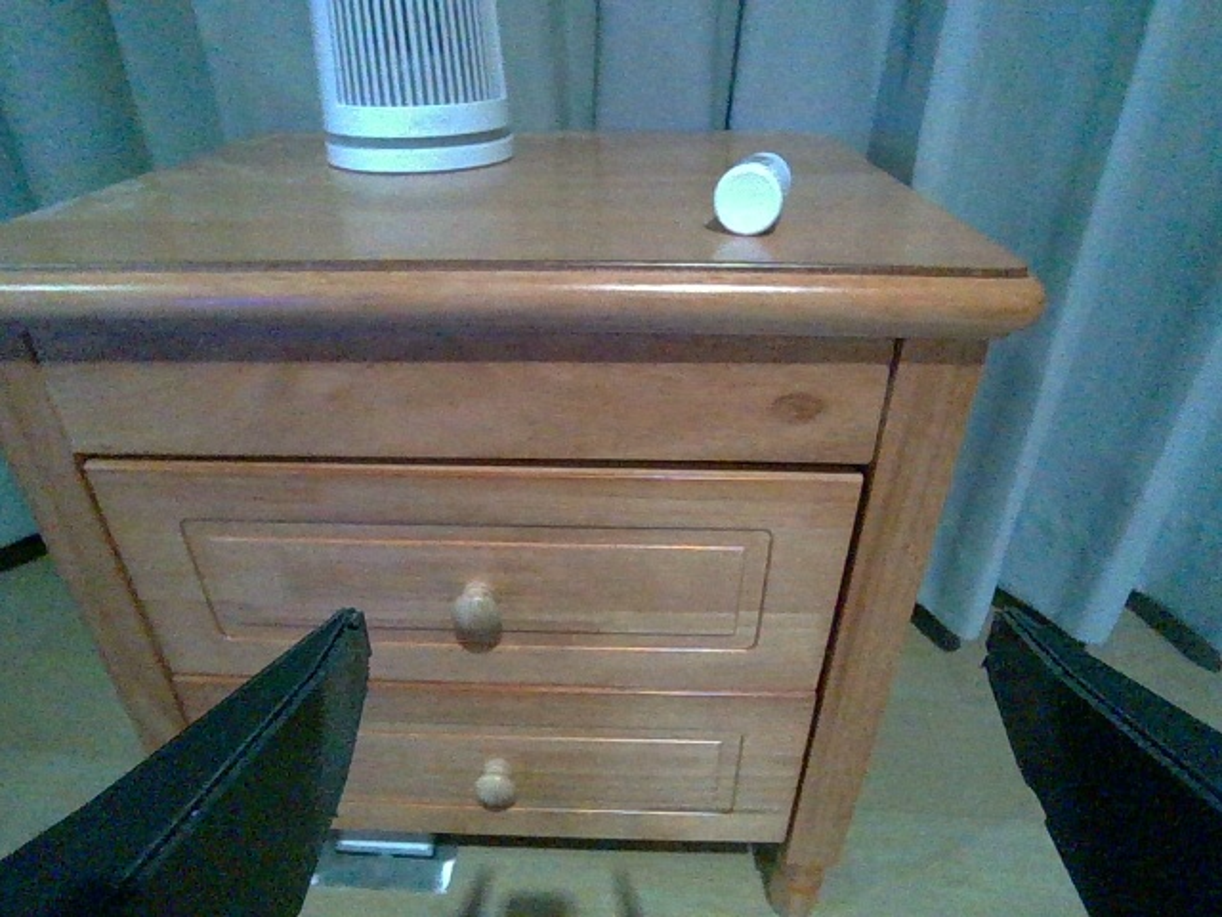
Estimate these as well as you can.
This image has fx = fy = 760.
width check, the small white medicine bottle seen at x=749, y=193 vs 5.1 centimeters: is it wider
Nope.
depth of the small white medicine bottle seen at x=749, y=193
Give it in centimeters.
33.3
